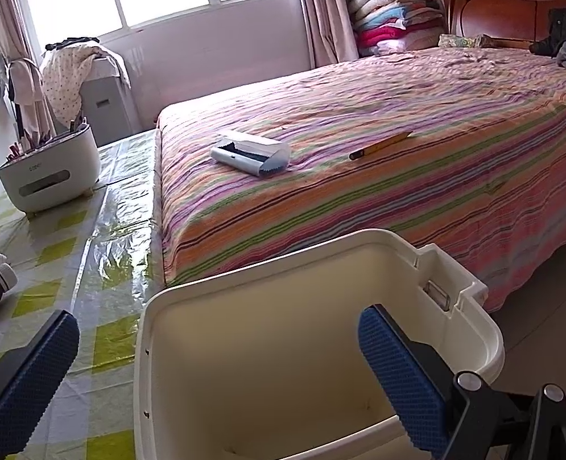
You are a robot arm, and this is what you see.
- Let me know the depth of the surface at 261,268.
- 28.1cm
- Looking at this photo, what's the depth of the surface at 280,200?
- 41.4cm
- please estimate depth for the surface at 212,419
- 28.6cm
